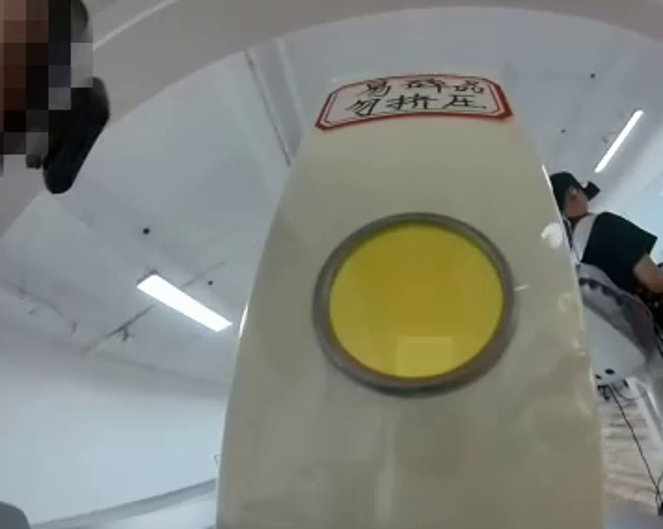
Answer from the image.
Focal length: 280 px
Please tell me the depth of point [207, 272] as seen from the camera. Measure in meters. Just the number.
3.335

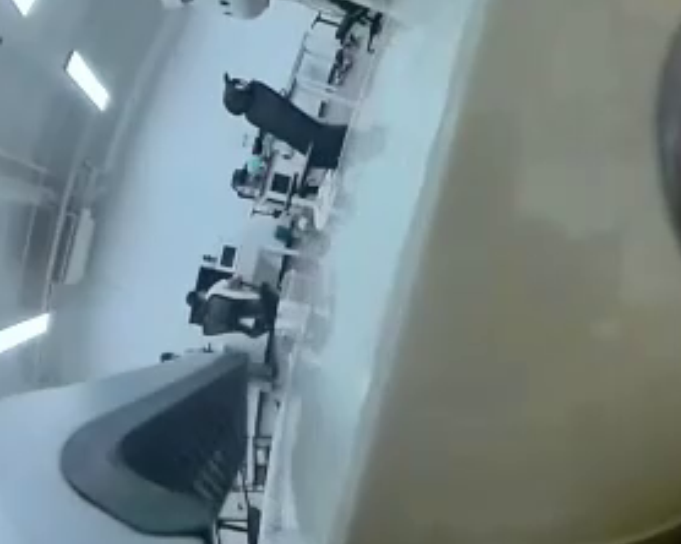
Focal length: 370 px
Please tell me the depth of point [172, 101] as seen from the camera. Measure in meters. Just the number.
5.055

